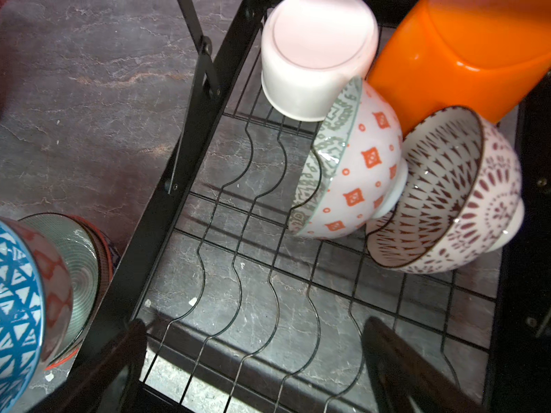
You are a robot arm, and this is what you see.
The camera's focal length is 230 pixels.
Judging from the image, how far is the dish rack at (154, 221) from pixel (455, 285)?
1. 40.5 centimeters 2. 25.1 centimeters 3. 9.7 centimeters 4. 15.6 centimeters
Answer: 2.
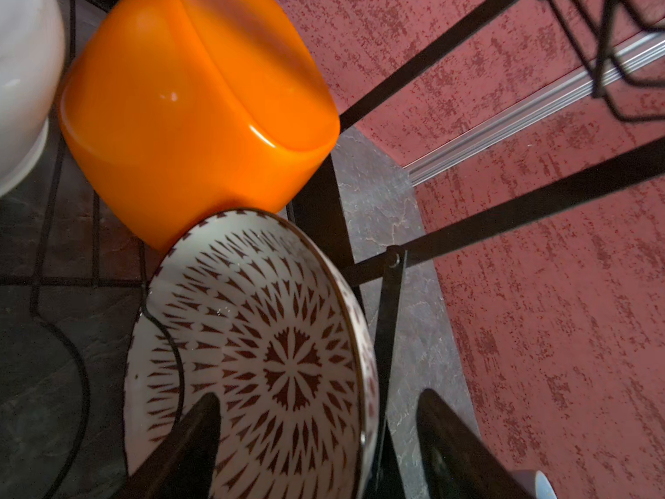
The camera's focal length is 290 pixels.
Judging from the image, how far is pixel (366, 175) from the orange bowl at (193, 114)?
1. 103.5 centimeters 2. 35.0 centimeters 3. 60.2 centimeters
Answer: 2.
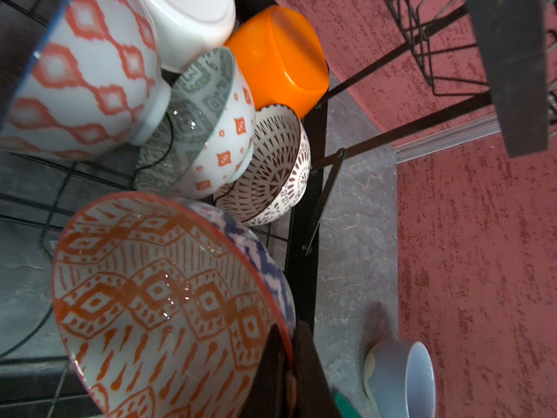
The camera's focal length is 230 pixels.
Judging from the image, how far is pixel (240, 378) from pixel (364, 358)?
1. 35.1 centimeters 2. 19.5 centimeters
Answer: 1.
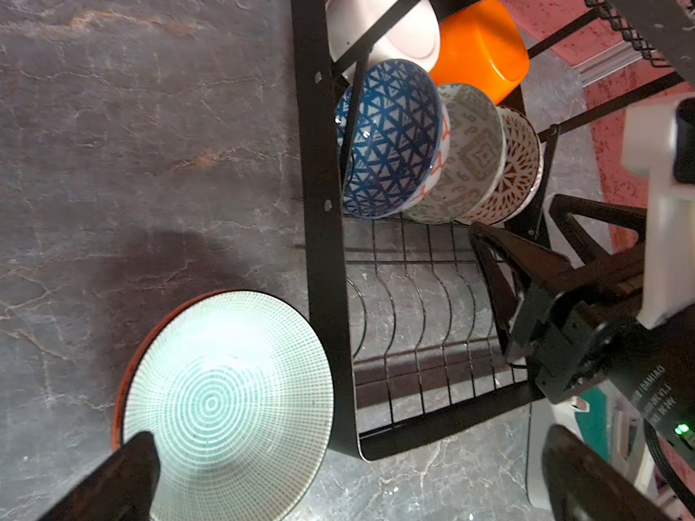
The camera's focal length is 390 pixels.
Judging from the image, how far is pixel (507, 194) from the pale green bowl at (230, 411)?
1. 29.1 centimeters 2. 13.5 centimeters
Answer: 1.
